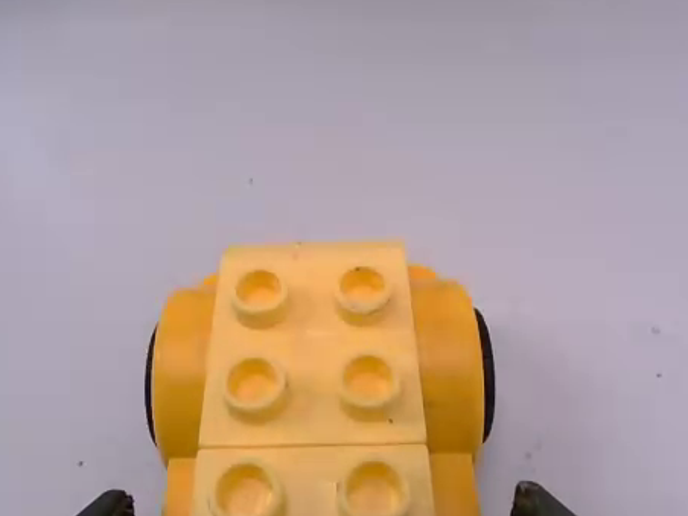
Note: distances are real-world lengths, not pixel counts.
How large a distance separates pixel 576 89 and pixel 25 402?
0.178m

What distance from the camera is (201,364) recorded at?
9.0cm

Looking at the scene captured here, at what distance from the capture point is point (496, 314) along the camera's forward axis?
0.452ft

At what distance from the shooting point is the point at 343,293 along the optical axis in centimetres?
9.0

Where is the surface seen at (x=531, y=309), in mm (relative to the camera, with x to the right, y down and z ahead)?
(43, 12, 138)

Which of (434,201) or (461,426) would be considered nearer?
(461,426)

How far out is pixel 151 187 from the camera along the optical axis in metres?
0.168

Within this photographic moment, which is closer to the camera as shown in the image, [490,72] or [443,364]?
[443,364]

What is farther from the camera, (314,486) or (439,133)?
(439,133)

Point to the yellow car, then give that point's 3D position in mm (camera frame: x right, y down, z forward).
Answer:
[314,387], at (-4, 18, 80)

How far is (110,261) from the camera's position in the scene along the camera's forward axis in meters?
0.151

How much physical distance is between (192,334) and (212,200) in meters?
0.077

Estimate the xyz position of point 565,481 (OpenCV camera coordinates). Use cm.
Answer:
(4.2, 4.3, 11.2)

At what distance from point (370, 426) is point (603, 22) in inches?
7.67

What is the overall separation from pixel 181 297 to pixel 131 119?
11.0 cm

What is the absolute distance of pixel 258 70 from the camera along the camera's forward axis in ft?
0.671

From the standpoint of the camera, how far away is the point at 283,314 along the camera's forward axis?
0.289 feet

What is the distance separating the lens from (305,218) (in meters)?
0.159

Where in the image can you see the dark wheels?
(489, 375)
